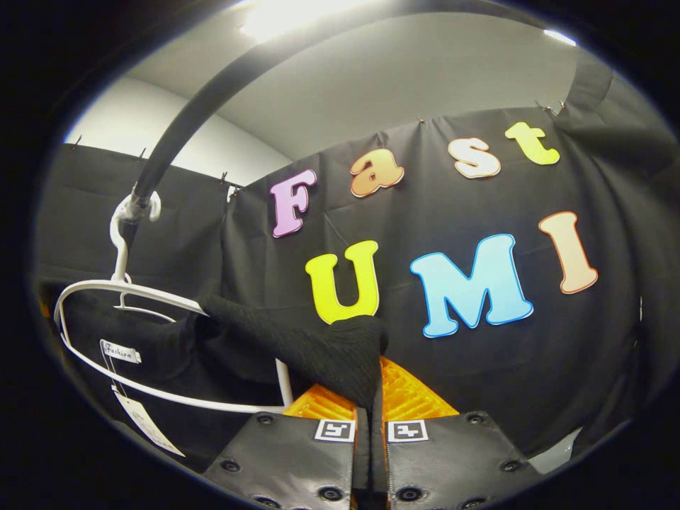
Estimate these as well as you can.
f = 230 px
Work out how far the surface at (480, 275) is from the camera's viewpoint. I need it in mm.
The depth is 585 millimeters.
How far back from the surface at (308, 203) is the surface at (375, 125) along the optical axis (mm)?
Around 1134 millimeters deeper.
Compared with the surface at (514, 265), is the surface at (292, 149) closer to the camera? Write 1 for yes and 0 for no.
0
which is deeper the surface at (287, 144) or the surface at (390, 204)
Probably the surface at (287, 144).
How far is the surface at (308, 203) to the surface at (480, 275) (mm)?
~761 millimeters
